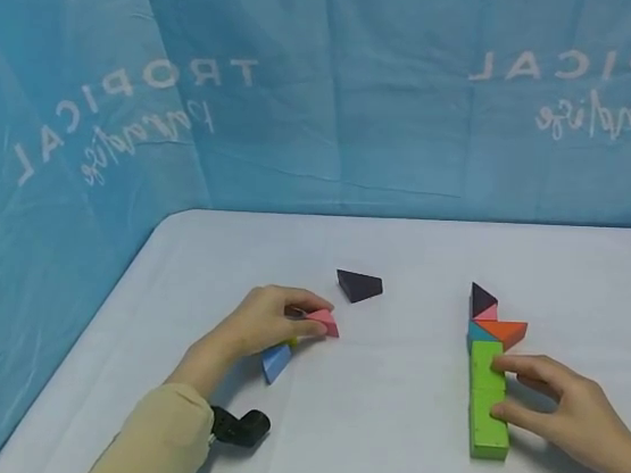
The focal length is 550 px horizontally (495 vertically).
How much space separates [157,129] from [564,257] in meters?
0.55

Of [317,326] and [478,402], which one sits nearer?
[478,402]

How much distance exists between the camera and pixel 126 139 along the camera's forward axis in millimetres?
709

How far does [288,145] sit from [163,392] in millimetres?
396

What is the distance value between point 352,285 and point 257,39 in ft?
1.10

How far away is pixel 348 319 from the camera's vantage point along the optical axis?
2.055 ft

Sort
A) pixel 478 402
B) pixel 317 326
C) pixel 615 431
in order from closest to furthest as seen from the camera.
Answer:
pixel 615 431 → pixel 478 402 → pixel 317 326

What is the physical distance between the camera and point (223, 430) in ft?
1.62

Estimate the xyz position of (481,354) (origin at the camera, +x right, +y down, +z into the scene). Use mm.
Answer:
(165, 131, 534)

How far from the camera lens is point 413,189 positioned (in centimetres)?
76.1

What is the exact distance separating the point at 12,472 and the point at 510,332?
19.37 inches

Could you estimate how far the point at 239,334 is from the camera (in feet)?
1.73

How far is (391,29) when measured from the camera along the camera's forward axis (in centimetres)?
61.8

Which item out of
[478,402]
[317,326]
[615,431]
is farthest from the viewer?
[317,326]

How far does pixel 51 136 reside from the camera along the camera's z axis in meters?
0.57

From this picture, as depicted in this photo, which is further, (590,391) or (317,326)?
(317,326)

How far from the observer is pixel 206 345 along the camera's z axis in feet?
1.73

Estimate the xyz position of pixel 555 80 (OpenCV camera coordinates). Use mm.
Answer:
(285, -206, 631)

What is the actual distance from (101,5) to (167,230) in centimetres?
32.5

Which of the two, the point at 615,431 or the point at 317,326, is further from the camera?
the point at 317,326

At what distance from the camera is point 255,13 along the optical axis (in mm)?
620

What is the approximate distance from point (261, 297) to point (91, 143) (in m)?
0.29

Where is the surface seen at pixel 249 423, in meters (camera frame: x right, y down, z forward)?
(-0.059, 0.191, 0.512)
